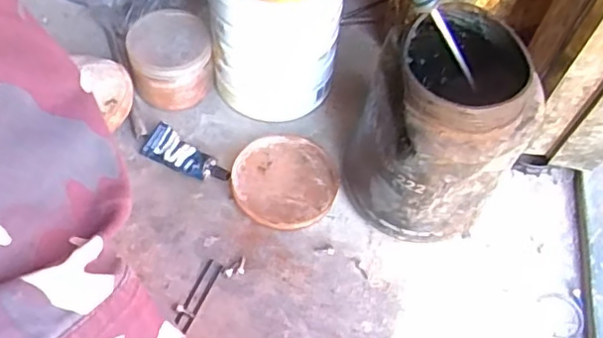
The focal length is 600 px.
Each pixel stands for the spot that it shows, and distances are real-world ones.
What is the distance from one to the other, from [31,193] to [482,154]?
30.7cm

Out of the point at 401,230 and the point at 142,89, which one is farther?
the point at 142,89

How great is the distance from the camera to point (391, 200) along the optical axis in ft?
1.664

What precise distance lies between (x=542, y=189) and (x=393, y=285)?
0.184m

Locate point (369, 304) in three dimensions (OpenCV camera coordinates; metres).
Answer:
(0.059, 0.118, 0.524)

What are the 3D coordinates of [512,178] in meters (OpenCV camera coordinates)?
(0.207, 0.010, 0.601)

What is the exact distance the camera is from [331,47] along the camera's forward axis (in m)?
0.581

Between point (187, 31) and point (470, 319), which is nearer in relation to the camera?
point (470, 319)

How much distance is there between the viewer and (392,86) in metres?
0.491

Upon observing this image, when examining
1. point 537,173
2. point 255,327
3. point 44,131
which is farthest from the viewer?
point 537,173

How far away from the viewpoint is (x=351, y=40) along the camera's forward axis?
702 mm

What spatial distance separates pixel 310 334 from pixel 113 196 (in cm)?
28.0

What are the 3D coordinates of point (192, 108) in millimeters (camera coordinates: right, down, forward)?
(-114, -63, 630)

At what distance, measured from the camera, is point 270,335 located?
505 mm

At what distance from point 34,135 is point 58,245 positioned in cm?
5.1

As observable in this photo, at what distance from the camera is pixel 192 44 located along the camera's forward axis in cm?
59.3

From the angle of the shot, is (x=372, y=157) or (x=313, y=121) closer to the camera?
(x=372, y=157)

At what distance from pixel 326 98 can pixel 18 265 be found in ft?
1.424

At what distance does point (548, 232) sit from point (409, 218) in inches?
5.80

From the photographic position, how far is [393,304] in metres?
0.524

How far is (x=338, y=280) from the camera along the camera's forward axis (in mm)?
535

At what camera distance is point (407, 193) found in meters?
0.487

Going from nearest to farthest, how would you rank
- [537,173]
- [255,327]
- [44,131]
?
[44,131] → [255,327] → [537,173]
